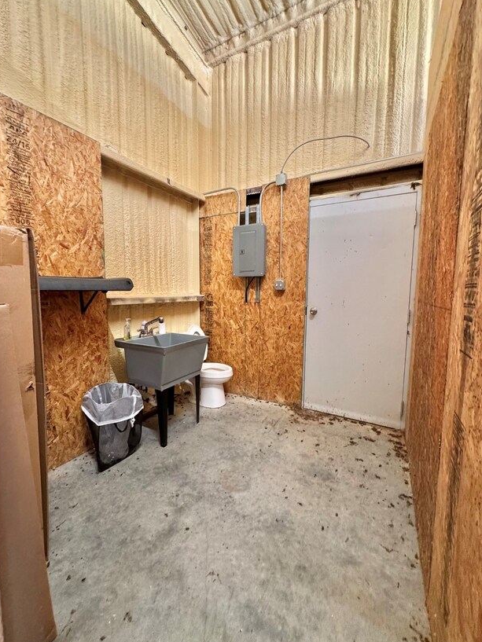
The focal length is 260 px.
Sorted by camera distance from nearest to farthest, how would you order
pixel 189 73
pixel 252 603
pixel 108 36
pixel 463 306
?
pixel 463 306 → pixel 252 603 → pixel 108 36 → pixel 189 73

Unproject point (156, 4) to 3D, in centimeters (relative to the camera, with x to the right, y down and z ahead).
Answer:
(-75, -283, 228)

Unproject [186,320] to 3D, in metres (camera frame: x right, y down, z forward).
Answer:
(-0.60, -0.01, 2.93)

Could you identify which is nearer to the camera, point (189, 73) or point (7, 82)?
point (7, 82)

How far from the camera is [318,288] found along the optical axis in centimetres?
244

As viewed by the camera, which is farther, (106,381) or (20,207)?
(106,381)

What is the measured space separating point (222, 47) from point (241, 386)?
366cm

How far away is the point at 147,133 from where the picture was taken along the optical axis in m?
2.31

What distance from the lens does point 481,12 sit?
2.21ft

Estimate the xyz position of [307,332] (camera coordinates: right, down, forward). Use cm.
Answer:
(65, 11, 253)

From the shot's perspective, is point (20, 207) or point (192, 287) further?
point (192, 287)

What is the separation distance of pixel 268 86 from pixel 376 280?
2.20 metres

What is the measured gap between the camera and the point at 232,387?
2927 millimetres

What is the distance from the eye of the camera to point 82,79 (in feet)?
5.86

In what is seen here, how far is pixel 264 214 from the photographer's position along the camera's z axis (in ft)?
8.57

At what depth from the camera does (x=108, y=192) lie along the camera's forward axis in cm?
203

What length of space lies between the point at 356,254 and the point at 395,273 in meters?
0.35

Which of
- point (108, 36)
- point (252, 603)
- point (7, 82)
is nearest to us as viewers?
point (252, 603)

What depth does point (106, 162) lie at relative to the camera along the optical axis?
1.96m

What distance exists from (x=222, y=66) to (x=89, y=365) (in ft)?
11.0

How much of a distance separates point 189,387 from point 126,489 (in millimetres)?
1410

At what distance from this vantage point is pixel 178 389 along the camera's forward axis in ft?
9.77

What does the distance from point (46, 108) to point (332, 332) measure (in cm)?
263
